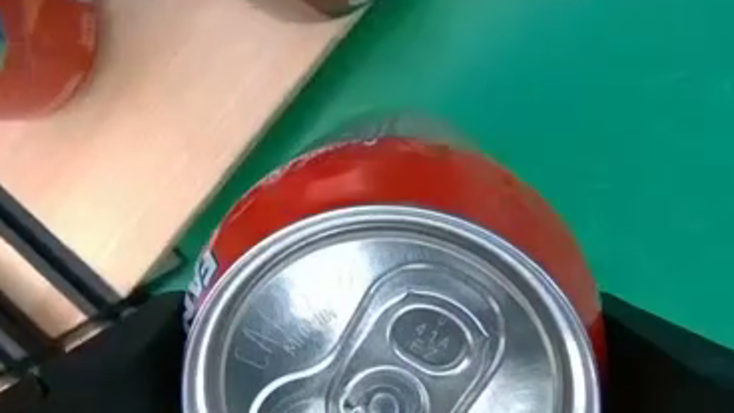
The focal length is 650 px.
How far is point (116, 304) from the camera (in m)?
0.253
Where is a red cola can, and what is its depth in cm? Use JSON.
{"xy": [393, 362], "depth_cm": 8.6}
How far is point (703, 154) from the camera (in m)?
0.253
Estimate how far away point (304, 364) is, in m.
0.087
